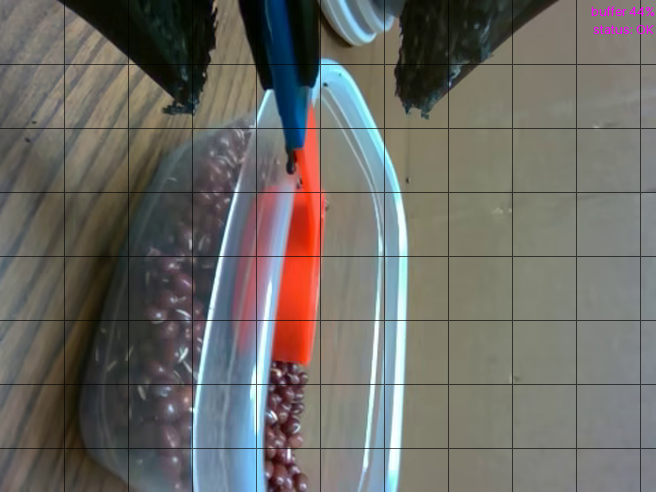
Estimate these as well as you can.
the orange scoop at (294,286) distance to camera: 137mm
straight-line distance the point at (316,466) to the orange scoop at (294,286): 82mm
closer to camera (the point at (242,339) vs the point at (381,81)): The point at (242,339)
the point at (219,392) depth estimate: 89mm
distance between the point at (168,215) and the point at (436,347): 389mm
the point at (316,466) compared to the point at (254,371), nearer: The point at (254,371)
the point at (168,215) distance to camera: 141mm
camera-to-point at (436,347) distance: 473mm
